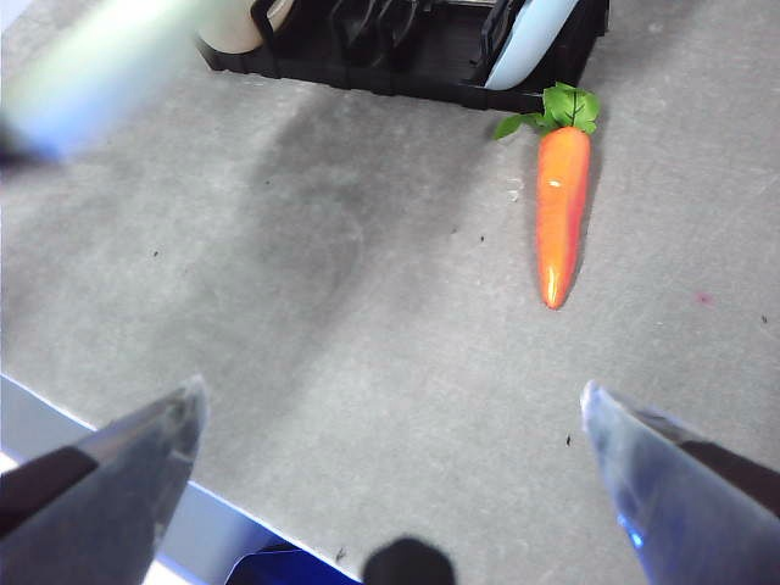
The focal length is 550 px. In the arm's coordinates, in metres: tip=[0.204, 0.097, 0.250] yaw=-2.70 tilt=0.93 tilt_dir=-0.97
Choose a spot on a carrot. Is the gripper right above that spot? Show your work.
Carrot: at (569, 115)
Where the gripper would land: (476, 533)
Gap right in the image ≈ 0.095 m
Gap up in the image ≈ 0.292 m
Image right, in the arm's axes = (cos(yaw), sin(yaw)) = (cos(-2.70), sin(-2.70)) = (-0.904, -0.427)
Image up, in the arm's axes = (-sin(yaw), cos(yaw)) = (0.427, -0.904)
Move = gap right · image right + gap up · image up = 0.095 · (-0.904, -0.427) + 0.292 · (0.427, -0.904) = (0.039, -0.305) m
Target = tip + move = (0.204, 0.097) + (0.039, -0.305) = (0.243, -0.208) m
Length of the move = √(0.039² + (-0.305)²) = 0.307 m
Lined up (within 0.02 m)? 0.307 ≥ 0.02, so no
